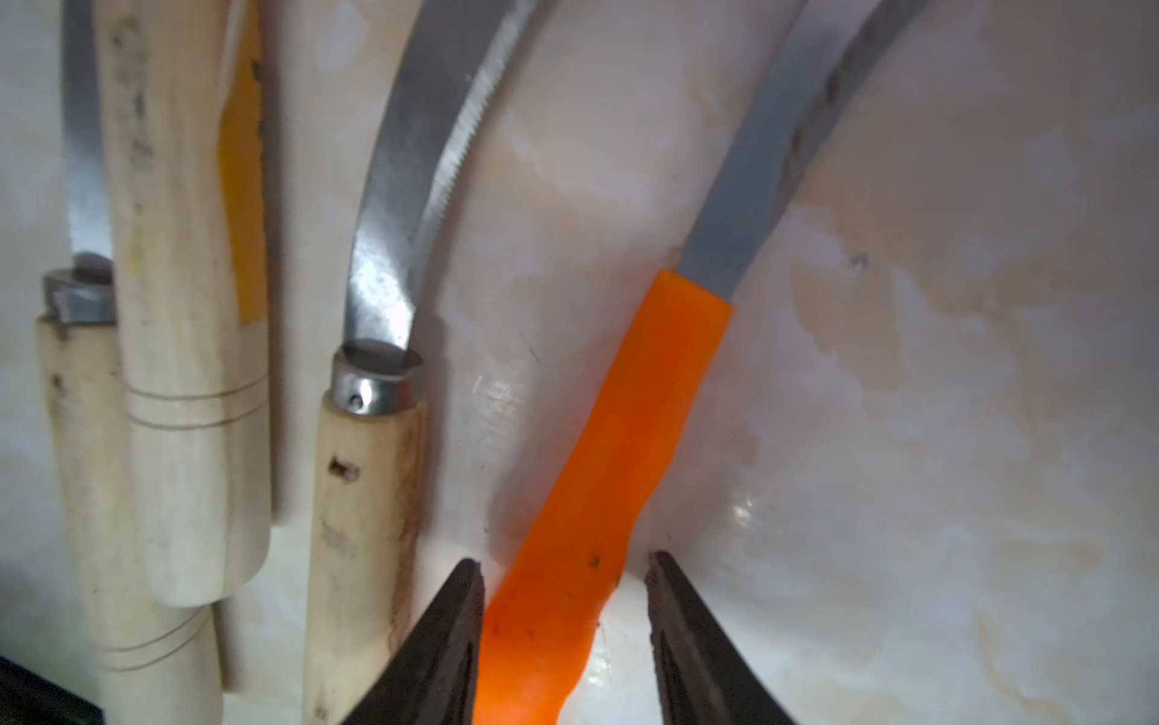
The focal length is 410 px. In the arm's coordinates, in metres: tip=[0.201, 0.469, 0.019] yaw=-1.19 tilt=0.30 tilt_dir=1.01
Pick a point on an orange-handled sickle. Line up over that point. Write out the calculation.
Orange-handled sickle: pixel (626, 426)
Spot straight below the gripper: (569, 583)
Error right in the picture ≈ 0.012 m
Error up in the picture ≈ 0.040 m
Picture right, in the arm's axes = (cos(yaw), sin(yaw)) = (cos(-1.19), sin(-1.19)) = (0.372, -0.928)
Picture up, in the arm's axes = (-sin(yaw), cos(yaw)) = (0.928, 0.372)
Move = error right * picture right + error up * picture up = 0.012 * (0.372, -0.928) + 0.040 * (0.928, 0.372) = (0.042, 0.004) m
New position = tip + move = (0.201, 0.469) + (0.042, 0.004) = (0.243, 0.473) m
Distance to move = sqrt(0.042^2 + 0.004^2) = 0.042 m
Lined up before the move (within 0.02 m)? 0.042 >= 0.02, so no
